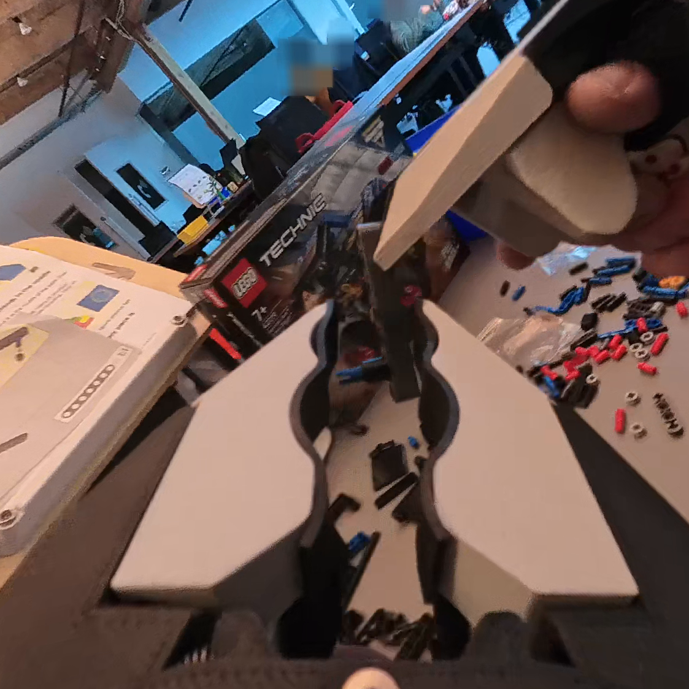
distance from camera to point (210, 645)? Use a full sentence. Along the camera's viewing axis, point (210, 645) is 6.3 centimetres out.
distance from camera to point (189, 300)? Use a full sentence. Along the camera's viewing axis, point (189, 300) is 44.9 centimetres out.
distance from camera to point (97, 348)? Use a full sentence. Along the camera's viewing axis, point (97, 348) is 42.4 centimetres out.
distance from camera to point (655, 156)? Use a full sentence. Along the camera's viewing axis, point (655, 156) is 16.0 centimetres out.
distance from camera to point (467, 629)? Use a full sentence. Along the camera's viewing axis, point (467, 629) is 25.2 centimetres out.
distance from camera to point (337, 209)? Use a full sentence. Along the camera's viewing axis, point (337, 209) is 45.9 centimetres out.
